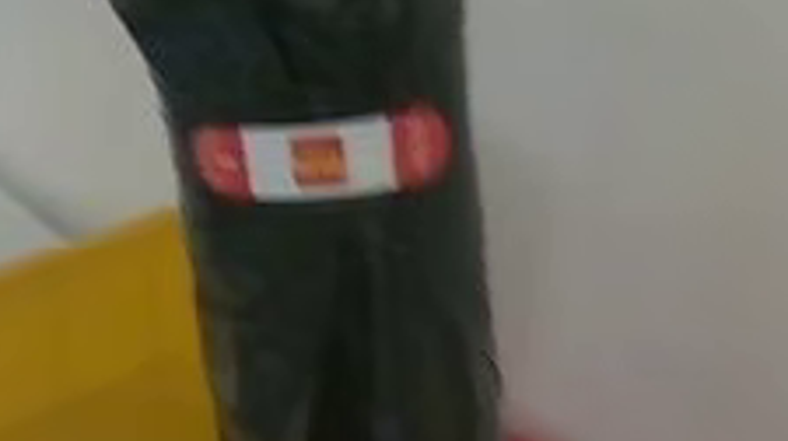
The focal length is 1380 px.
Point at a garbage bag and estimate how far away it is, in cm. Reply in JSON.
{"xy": [306, 57], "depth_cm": 17.9}
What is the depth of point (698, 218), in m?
0.410
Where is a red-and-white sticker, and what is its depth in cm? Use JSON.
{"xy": [390, 152], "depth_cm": 18.9}
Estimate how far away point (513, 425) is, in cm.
50.1
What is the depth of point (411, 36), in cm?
18.3
